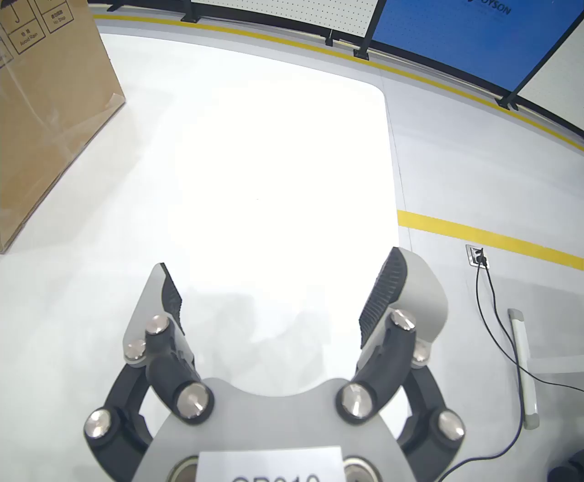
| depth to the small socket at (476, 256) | 1057 millimetres |
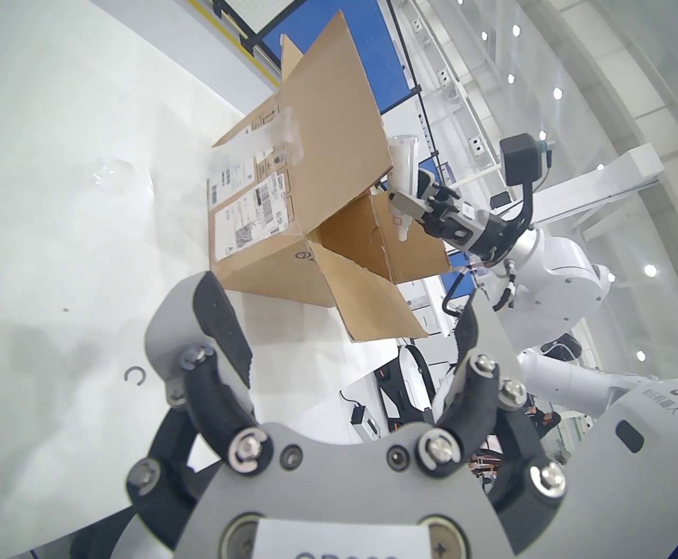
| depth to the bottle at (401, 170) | 314 millimetres |
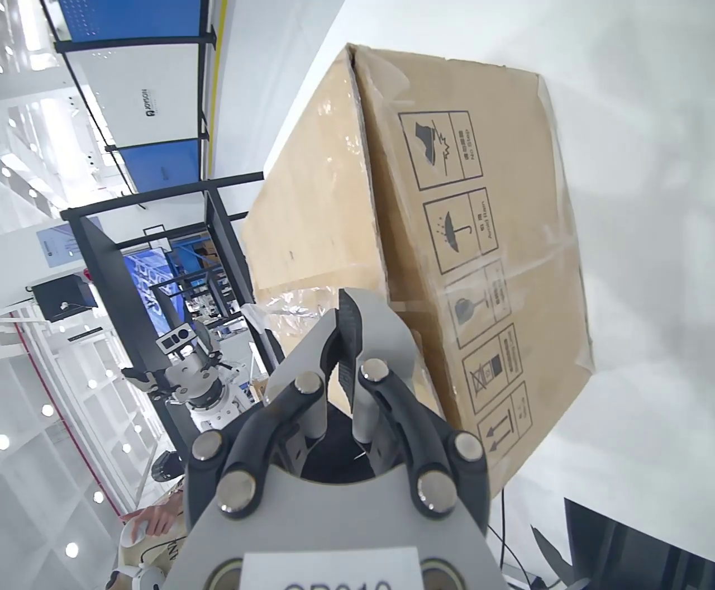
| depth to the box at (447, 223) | 131 millimetres |
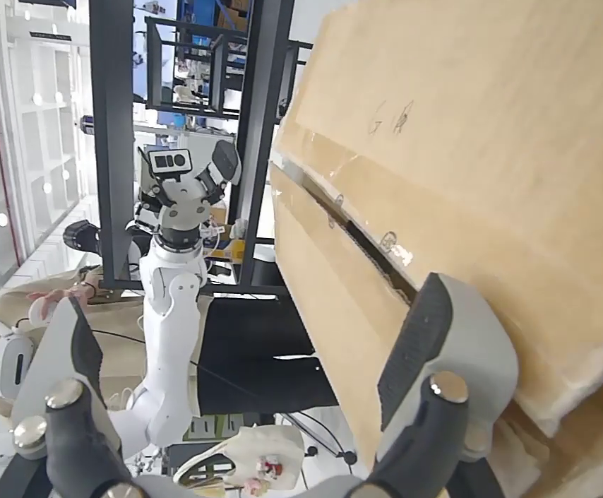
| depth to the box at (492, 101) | 110 millimetres |
